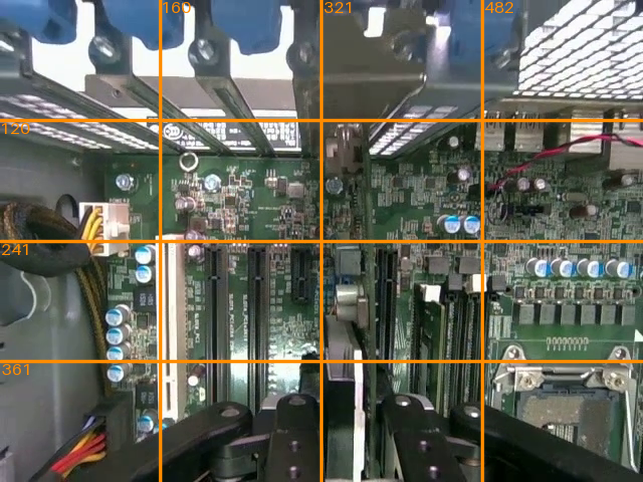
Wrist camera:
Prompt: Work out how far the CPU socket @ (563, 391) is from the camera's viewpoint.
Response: 200 mm

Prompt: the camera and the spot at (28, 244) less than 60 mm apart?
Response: No

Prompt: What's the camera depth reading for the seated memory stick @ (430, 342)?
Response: 179 mm

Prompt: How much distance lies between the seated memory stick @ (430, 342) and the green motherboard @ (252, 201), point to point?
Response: 106 mm

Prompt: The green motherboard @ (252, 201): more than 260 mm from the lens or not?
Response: No

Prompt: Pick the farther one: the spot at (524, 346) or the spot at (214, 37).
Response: The spot at (524, 346)

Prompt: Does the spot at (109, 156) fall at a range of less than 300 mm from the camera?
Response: Yes

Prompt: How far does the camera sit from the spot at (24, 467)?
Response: 150 mm

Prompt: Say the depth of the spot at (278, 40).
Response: 74 mm

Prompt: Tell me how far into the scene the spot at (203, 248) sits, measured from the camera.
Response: 187 mm

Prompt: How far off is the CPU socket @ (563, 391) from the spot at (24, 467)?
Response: 243 mm

